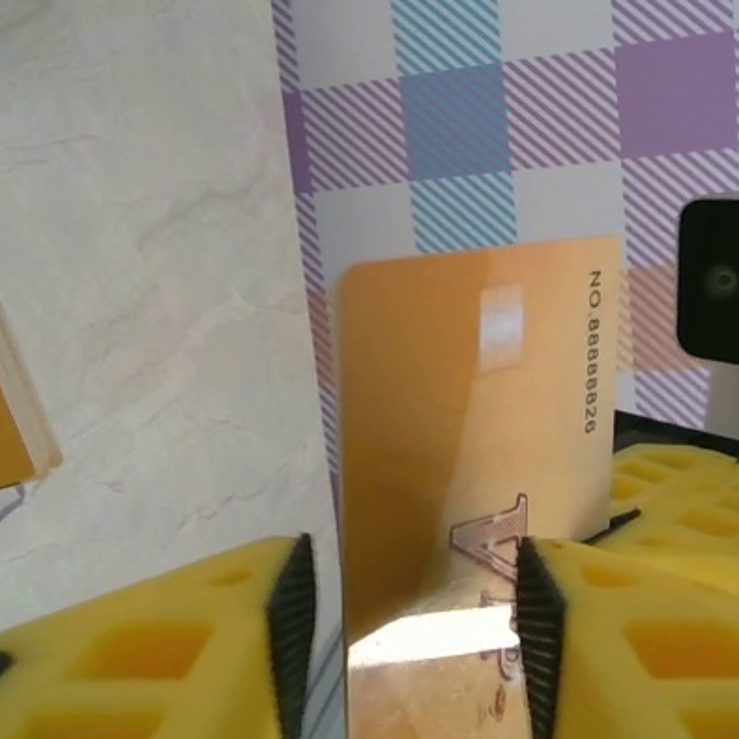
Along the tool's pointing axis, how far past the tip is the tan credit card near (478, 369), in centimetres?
About 1.9 centimeters, forward only.

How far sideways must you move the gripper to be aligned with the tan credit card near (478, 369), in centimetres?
Probably 0.9 centimeters right.

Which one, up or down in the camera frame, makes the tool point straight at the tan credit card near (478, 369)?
Head up to aim at the tan credit card near (478, 369).

